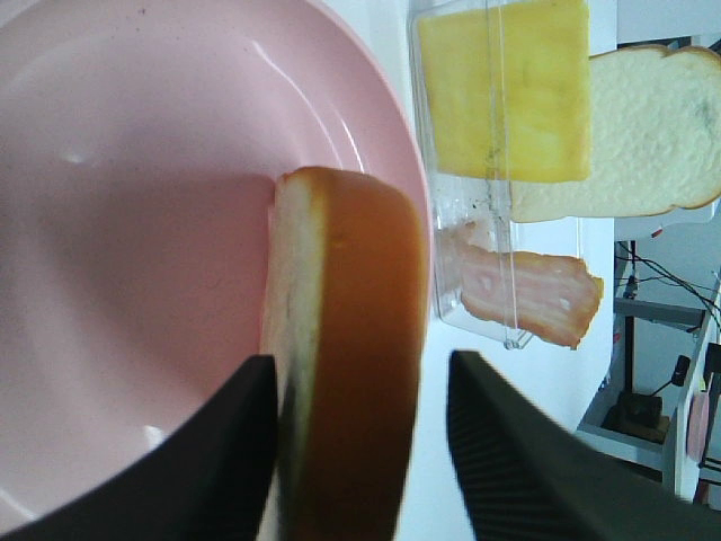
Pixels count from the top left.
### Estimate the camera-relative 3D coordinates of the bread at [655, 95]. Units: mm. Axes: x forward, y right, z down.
326, 172, -88

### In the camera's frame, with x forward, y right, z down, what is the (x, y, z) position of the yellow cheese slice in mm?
256, 85, -63

